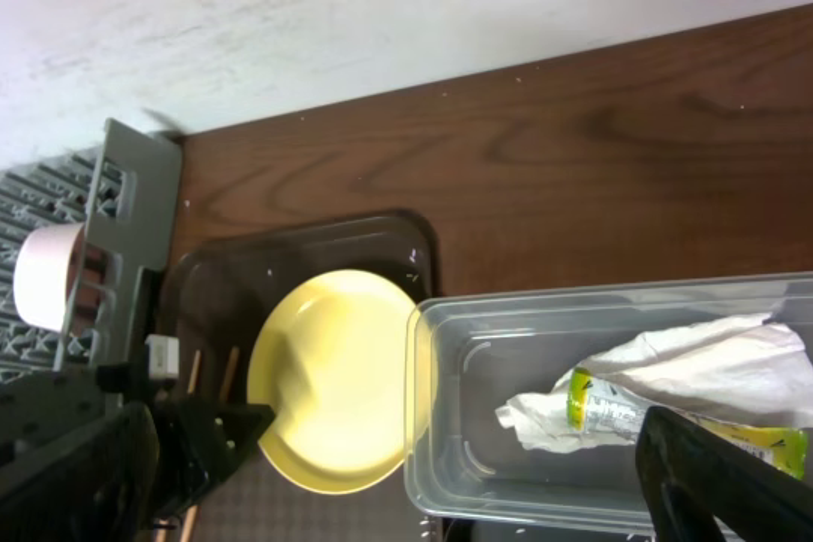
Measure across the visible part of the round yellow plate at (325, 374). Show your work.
True size ≈ 18.9 cm
Edge pixels: (320, 491), (335, 272)
Size in the image = sqrt((335 - 320)^2 + (491 - 272)^2) = 220 px
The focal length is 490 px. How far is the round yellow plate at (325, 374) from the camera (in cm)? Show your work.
Distance from the camera = focal length * true size / size in the image = 490 * 18.9 / 220 = 42.1 cm
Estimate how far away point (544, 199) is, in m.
0.42
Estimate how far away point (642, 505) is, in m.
0.32
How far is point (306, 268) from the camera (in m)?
0.48
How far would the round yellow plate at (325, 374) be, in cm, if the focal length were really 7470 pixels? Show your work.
Distance from the camera = focal length * true size / size in the image = 7470 * 18.9 / 220 = 641.7 cm
